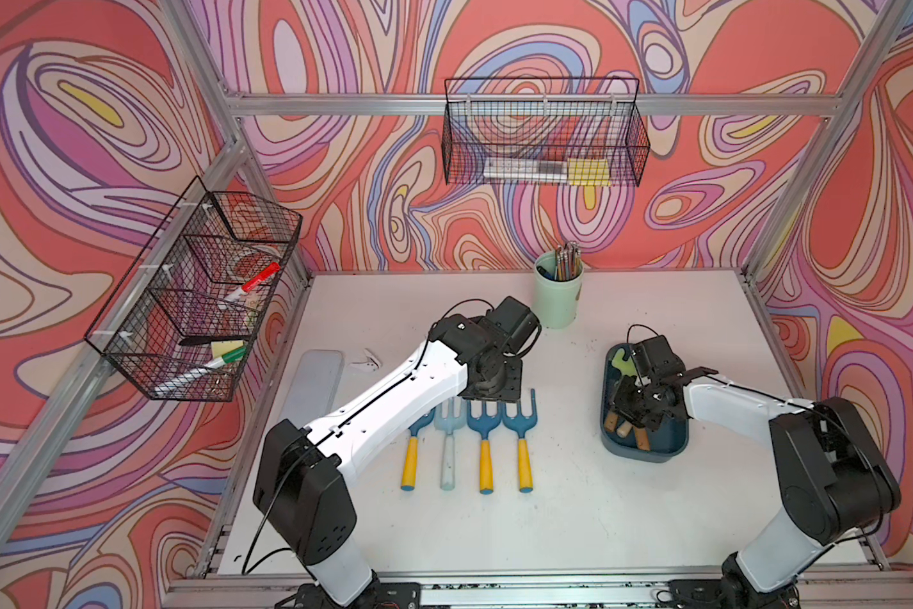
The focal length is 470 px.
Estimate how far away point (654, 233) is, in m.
1.183
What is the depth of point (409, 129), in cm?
97.7
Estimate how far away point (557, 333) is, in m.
1.109
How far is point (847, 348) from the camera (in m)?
0.924
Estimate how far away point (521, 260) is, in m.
1.253
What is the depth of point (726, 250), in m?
1.229
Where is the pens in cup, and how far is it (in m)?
(567, 256), 1.011 m
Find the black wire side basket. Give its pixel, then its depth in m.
(180, 326), 0.752 m
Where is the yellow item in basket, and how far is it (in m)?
(597, 168), 0.929 m
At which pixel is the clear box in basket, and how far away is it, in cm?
(531, 170), 83.6 cm
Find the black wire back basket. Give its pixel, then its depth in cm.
(536, 132), 98.3 cm
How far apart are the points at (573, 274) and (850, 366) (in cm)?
57.0
